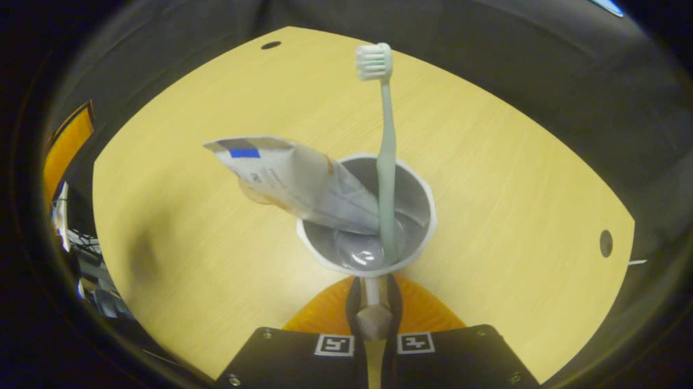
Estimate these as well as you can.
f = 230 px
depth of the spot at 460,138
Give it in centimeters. 25.1 centimeters.
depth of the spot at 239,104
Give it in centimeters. 28.8 centimeters.
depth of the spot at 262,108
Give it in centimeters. 27.9 centimeters.
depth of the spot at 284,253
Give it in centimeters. 19.0 centimeters.
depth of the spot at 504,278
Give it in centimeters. 17.1 centimeters.
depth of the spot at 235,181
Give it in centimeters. 22.3 centimeters.
